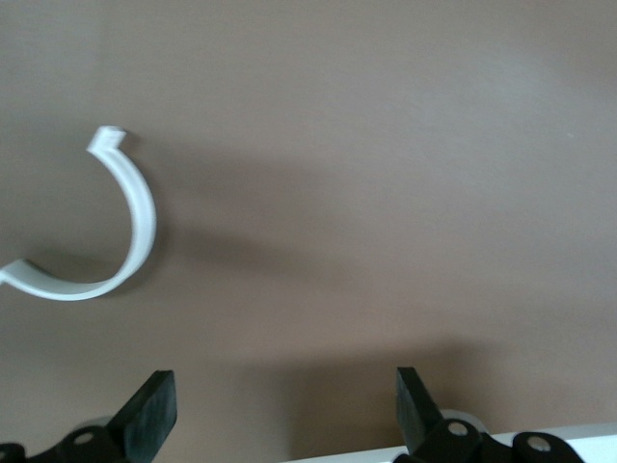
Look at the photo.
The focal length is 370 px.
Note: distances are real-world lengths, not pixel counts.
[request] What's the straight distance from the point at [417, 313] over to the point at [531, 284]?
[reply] I get 116 mm.
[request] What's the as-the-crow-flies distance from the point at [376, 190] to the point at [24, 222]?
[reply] Roughly 339 mm.
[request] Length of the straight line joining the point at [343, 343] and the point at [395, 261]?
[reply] Around 102 mm.
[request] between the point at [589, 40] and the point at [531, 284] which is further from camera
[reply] I'd go with the point at [531, 284].
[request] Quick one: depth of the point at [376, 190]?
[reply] Roughly 349 mm from the viewpoint.
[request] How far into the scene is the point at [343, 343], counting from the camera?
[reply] It's 389 mm away.
